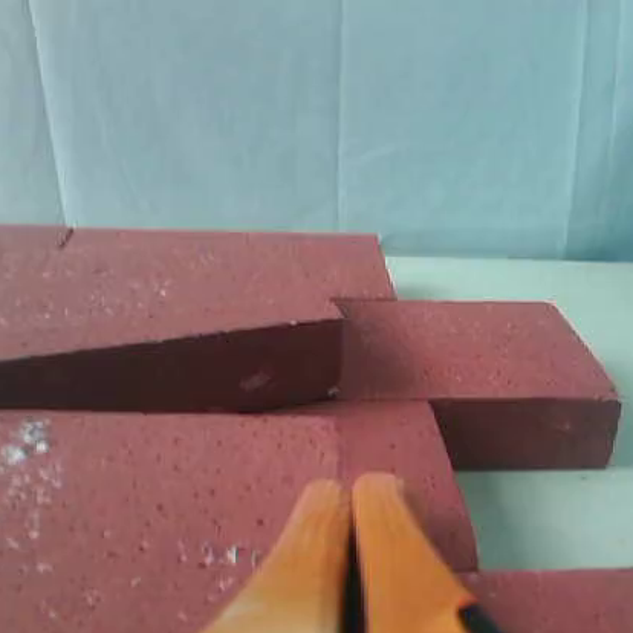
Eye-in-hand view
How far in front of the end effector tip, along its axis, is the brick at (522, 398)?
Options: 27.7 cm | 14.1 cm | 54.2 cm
27.7 cm
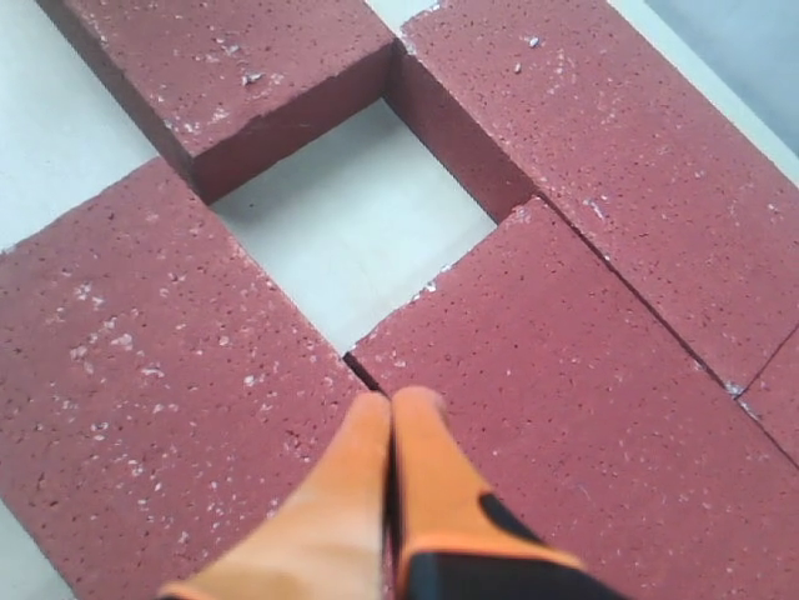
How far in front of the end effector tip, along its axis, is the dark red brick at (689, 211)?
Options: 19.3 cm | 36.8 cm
19.3 cm
